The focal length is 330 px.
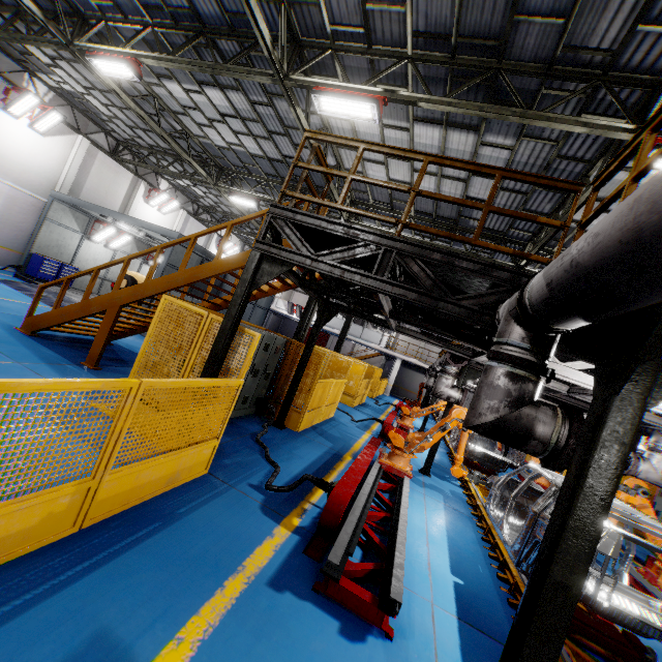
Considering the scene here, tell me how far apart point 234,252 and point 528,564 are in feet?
108

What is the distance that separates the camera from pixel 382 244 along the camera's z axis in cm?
455

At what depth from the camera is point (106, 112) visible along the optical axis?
16.5m

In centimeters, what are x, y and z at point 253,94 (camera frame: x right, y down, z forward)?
(-252, -773, 1083)

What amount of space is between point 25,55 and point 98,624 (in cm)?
2136

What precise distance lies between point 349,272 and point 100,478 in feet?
11.9

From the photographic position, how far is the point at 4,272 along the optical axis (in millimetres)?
15852

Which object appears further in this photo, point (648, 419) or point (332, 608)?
point (648, 419)

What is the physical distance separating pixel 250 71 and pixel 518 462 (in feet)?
45.3

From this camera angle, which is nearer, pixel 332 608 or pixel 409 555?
pixel 332 608

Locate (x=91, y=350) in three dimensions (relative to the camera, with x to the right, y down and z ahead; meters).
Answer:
(-5.52, 0.44, 7.64)

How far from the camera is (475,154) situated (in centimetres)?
952

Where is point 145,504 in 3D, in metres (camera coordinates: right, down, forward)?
(-2.14, 2.00, 3.81)

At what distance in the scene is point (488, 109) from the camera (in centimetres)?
672

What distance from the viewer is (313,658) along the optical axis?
277 centimetres

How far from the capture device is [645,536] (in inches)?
270

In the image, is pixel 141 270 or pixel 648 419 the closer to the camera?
pixel 648 419

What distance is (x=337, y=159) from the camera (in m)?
12.3

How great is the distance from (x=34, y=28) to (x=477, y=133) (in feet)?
52.3

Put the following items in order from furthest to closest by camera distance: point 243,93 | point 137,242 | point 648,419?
1. point 137,242
2. point 243,93
3. point 648,419

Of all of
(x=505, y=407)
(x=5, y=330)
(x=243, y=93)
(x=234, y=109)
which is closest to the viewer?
(x=505, y=407)

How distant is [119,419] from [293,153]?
1316 centimetres

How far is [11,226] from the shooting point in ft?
53.9
